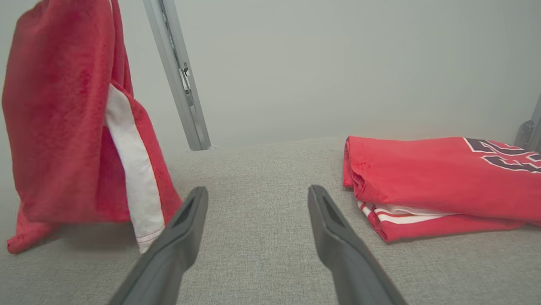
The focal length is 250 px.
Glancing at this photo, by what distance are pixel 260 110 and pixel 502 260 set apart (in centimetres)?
62.9

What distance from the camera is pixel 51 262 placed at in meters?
0.229

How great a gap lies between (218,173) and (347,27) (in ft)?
1.692

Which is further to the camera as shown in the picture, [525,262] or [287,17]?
[287,17]

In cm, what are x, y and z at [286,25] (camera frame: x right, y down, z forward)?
(3.7, -31.8, 64.8)

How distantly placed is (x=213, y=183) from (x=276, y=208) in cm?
10.7

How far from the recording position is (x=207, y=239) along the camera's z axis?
23.9cm

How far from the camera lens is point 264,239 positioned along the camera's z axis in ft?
0.761

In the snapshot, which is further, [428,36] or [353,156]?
[428,36]

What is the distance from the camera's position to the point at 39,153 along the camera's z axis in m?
0.189

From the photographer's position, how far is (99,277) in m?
0.210

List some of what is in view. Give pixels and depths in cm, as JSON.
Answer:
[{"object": "hanging garment", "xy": [58, 95], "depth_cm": 18.8}]

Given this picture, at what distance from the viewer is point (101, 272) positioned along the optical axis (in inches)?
8.43

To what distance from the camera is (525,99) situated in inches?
27.66

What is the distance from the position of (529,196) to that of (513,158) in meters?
0.061

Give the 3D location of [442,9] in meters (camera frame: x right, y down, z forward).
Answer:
(0.406, -0.337, 0.621)

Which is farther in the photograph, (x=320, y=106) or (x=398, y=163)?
(x=320, y=106)

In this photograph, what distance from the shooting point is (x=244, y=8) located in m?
0.635
